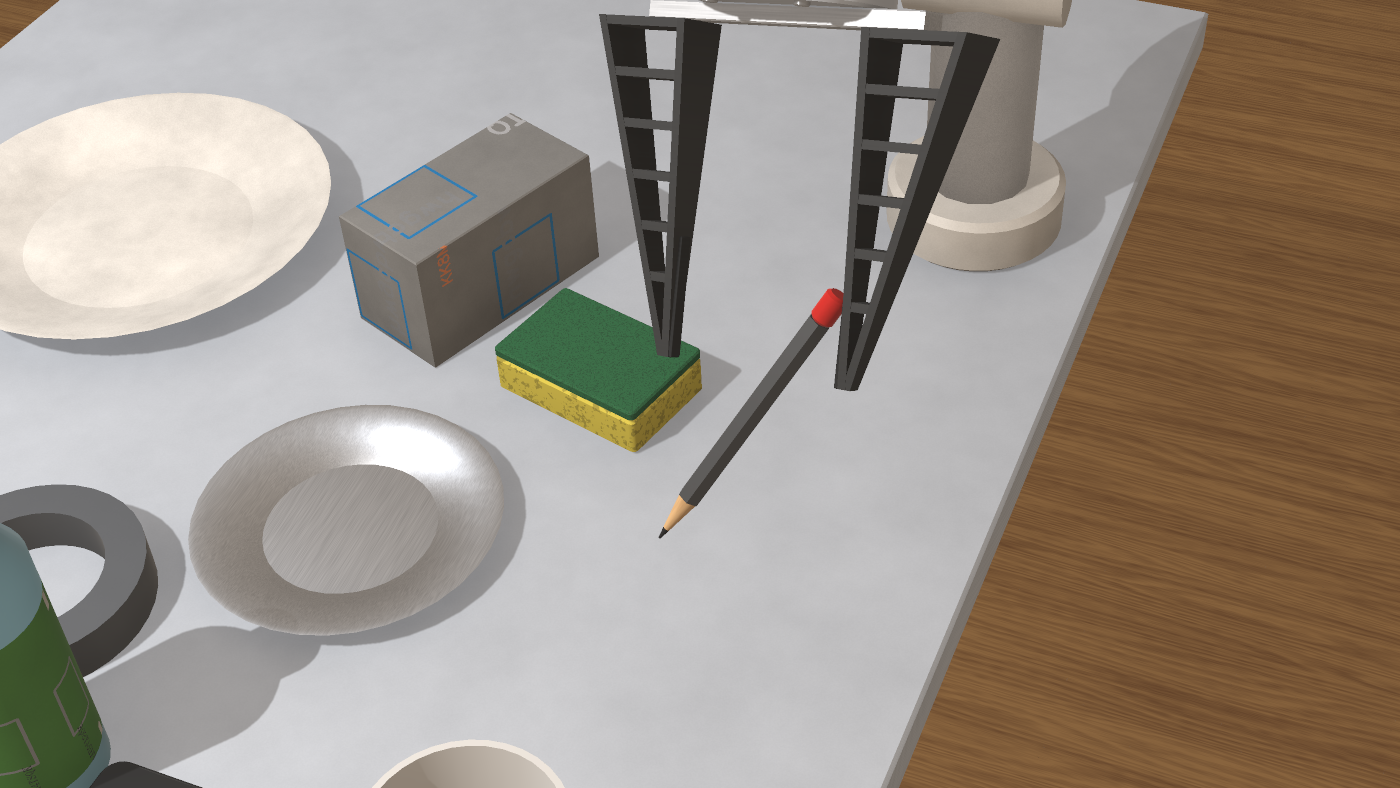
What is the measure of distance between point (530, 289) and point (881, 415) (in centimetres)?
21.7

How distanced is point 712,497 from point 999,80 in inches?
10.81

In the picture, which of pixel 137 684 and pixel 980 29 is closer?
pixel 137 684

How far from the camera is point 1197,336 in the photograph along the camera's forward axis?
7.586 feet

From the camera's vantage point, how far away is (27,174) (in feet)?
3.783

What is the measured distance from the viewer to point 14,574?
0.748m

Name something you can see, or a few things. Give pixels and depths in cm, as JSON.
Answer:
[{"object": "sponge", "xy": [597, 369], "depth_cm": 97.7}, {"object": "plate", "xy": [346, 520], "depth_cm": 94.1}]

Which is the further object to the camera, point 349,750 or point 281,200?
point 281,200

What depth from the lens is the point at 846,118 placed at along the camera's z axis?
1.185 meters

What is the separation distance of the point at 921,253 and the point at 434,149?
0.322 m

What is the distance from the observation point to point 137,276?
1.091 metres

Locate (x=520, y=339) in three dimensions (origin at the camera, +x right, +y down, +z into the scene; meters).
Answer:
(-0.096, -0.029, 0.997)

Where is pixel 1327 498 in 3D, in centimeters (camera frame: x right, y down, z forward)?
(70.8, 11.8, 210.5)

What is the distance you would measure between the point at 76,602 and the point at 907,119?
582 mm

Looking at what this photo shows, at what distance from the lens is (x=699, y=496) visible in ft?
1.978

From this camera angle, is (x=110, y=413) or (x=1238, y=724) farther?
(x=1238, y=724)

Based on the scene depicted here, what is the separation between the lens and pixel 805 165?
1150 mm

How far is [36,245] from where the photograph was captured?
3.662 ft
